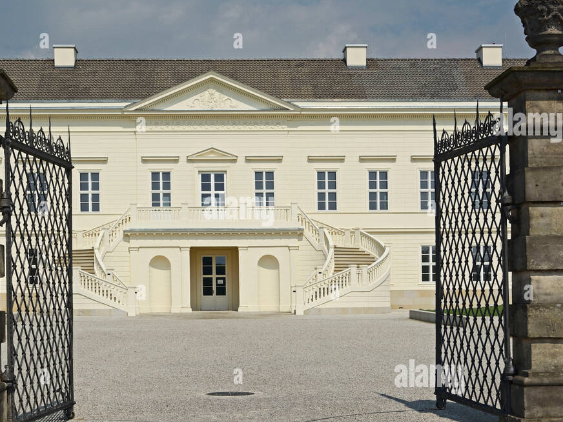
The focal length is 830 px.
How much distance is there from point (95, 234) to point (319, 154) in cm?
1093

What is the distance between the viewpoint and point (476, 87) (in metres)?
40.8

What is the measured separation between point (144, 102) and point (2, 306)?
11.0 metres

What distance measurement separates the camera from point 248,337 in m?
20.9

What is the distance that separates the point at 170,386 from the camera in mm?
11676

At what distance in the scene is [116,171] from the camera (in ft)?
123

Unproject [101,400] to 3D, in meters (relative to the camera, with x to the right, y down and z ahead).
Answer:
(-2.28, 2.40, 10.32)

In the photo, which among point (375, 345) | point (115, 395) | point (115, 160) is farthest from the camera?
point (115, 160)

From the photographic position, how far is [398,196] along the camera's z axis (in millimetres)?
38845

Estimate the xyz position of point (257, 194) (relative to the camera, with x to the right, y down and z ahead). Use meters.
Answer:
(-1.08, -0.75, 37.86)

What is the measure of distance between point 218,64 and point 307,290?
604 inches

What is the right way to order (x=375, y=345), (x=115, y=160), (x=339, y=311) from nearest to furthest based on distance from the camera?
1. (x=375, y=345)
2. (x=339, y=311)
3. (x=115, y=160)

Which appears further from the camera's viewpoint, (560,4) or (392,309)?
(392,309)

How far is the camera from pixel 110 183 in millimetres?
37370

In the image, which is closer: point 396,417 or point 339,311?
point 396,417

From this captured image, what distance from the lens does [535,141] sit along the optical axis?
7543 millimetres

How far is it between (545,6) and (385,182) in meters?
31.3

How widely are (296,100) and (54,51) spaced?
486 inches

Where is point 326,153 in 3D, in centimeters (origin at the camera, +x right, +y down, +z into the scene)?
(206, -263, 3843)

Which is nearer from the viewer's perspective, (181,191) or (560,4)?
(560,4)

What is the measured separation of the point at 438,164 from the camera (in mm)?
9391

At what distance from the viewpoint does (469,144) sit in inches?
339

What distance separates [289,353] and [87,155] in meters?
23.3
